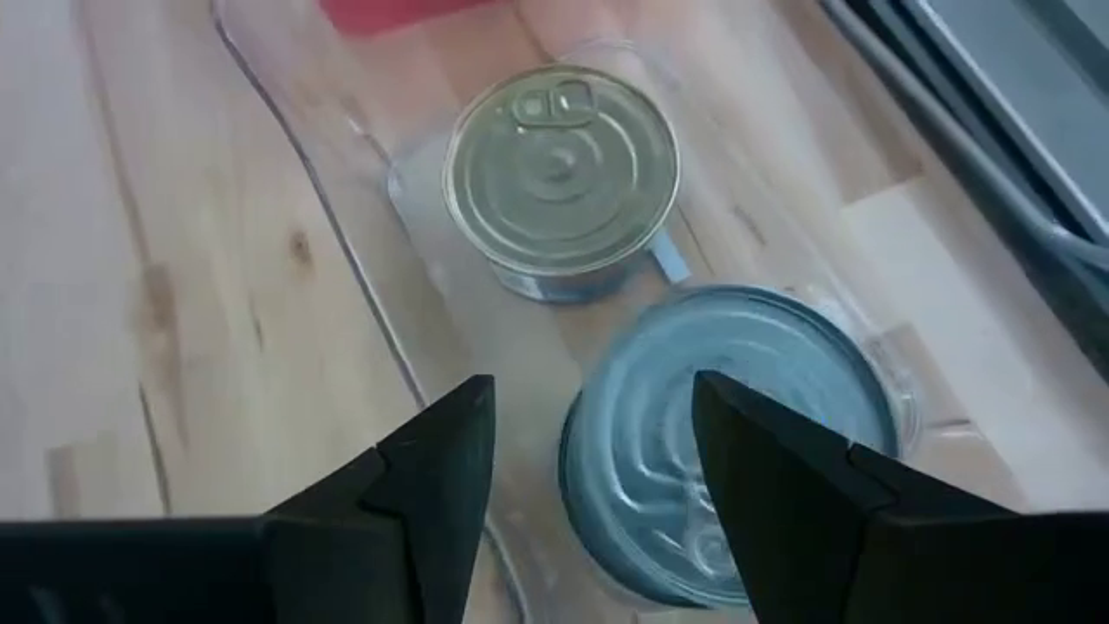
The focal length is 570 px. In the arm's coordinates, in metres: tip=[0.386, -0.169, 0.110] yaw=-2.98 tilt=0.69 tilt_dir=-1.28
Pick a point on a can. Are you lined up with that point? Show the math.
Can: pixel (560, 167)
Where the gripper would land if it went straight down: (608, 436)
Error right in the picture ~ -0.014 m
Error up in the picture ~ 0.098 m
Picture right, in the arm's axes = (cos(yaw), sin(yaw)) = (cos(-2.98), sin(-2.98)) = (-0.987, -0.161)
Picture up, in the arm's axes = (-sin(yaw), cos(yaw)) = (0.161, -0.987)
Move = error right * picture right + error up * picture up = -0.014 * (-0.987, -0.161) + 0.098 * (0.161, -0.987) = (0.030, -0.094) m
New position = tip + move = (0.386, -0.169) + (0.030, -0.094) = (0.416, -0.263) m
Length of the move = sqrt(0.030**2 + (-0.094)**2) = 0.099 m
Lined up (within 0.02 m)? 0.099 >= 0.02, so no
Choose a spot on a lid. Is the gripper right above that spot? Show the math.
Lid: pixel (737, 330)
Where the gripper would land if it went straight down: (608, 436)
Error right in the picture ~ 0.038 m
Error up in the picture ~ 0.029 m
Picture right, in the arm's axes = (cos(yaw), sin(yaw)) = (cos(-2.98), sin(-2.98)) = (-0.987, -0.161)
Picture up, in the arm's axes = (-sin(yaw), cos(yaw)) = (0.161, -0.987)
Move = error right * picture right + error up * picture up = 0.038 * (-0.987, -0.161) + 0.029 * (0.161, -0.987) = (-0.033, -0.035) m
New position = tip + move = (0.386, -0.169) + (-0.033, -0.035) = (0.353, -0.204) m
Length of the move = sqrt((-0.033)**2 + (-0.035)**2) = 0.048 m
Lined up (within 0.02 m)? 0.048 >= 0.02, so no
